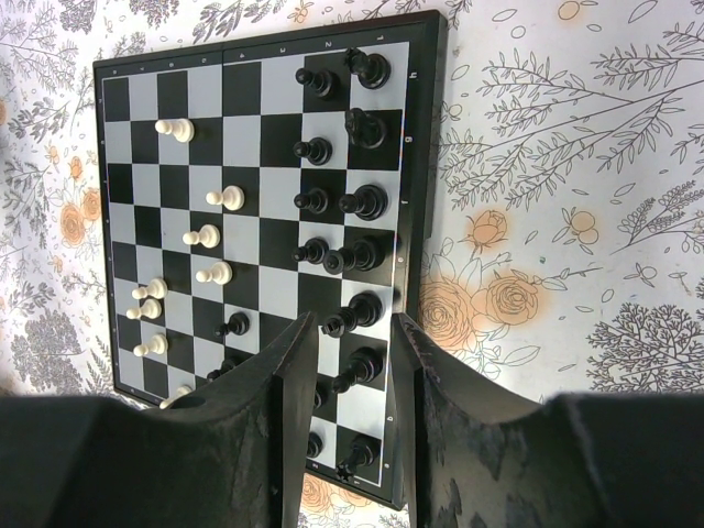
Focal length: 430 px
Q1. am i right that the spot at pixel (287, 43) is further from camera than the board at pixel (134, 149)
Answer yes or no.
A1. no

